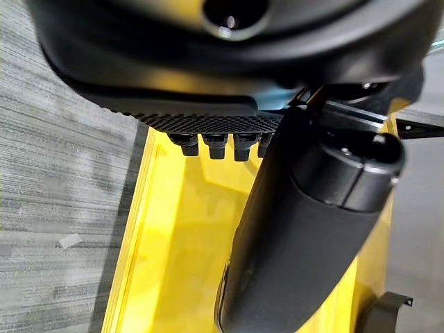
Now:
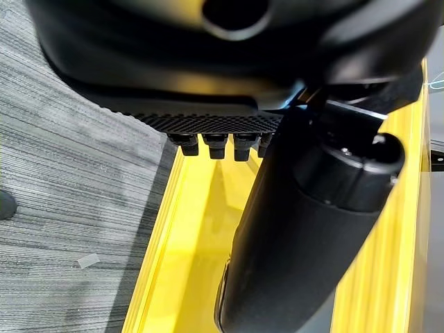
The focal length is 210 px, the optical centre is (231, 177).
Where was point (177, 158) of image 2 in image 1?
[150, 134]
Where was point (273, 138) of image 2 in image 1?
on the gripper
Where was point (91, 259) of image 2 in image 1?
[73, 239]
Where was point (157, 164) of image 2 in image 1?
[132, 141]
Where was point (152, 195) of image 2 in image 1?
[130, 174]
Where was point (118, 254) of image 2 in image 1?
[100, 233]
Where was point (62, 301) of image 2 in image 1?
[48, 280]
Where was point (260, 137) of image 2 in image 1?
on the gripper
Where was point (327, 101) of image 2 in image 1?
on the gripper
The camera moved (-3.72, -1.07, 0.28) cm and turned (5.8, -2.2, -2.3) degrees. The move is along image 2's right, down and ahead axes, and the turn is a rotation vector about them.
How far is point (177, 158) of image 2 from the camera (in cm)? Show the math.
In image 1: (150, 134)
Lens distortion: small
Corrected for the turn = (150, 134) rotated by (-5.8, 2.2, 2.3) degrees = (162, 153)
Shift in x = 162 - 177 = -15 px
Pixels from centre = 162 - 231 = -69 px
Depth = (focal length * move right - pixels from centre * move ahead) / shift = (210 * (-3.72) - (-69) * 0.28) / (-15) = (-781.2 - (-19.32)) / (-15) = -761.88 / (-15) = 50.8 cm
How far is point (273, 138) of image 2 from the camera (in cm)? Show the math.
In image 1: it moves with the camera, so can't triangulate
Depth ~ 7.1 cm
